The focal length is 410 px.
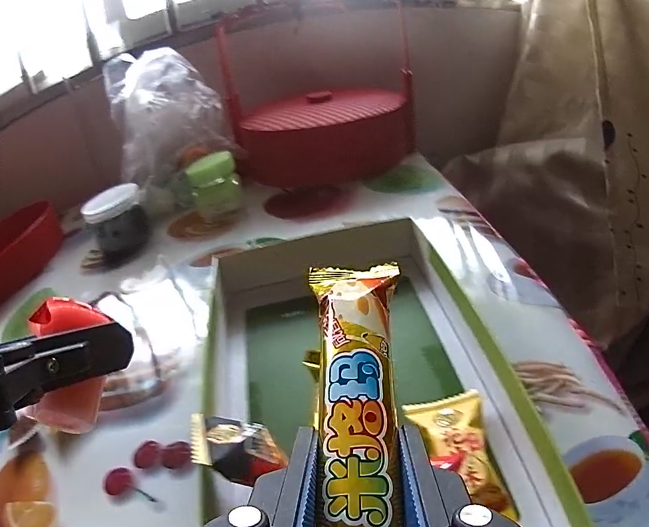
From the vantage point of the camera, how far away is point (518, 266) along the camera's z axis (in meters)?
0.286

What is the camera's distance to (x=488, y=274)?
285 mm

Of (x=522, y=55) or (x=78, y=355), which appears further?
(x=522, y=55)

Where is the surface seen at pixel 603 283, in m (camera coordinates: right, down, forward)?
(0.385, 0.013, 0.473)

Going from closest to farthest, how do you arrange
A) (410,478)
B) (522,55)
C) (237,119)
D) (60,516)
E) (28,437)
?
(410,478) < (60,516) < (28,437) < (237,119) < (522,55)

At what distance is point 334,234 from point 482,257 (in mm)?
116

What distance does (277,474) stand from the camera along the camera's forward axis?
3.56 inches

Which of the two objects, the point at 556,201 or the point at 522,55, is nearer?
the point at 556,201

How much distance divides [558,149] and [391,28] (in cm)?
32.3

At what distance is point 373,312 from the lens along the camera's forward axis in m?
0.137

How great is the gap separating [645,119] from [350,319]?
1.862ft

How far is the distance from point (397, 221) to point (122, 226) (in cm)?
29.3

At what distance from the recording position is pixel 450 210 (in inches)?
14.60

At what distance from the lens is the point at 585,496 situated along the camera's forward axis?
0.138 m

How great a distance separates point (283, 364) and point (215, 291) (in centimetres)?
6.9

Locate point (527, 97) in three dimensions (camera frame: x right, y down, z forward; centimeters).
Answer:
(33.2, -29.6, 59.4)

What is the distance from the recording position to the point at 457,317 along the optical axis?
234 millimetres

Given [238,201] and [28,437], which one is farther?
[238,201]

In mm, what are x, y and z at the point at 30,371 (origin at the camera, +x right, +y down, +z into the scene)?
(-87, 27, 94)

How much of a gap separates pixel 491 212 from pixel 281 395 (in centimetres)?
50.0

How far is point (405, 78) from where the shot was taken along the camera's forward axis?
1.552ft

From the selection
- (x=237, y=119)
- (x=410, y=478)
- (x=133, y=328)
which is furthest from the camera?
(x=237, y=119)

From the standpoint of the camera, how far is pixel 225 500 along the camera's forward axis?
0.166 m
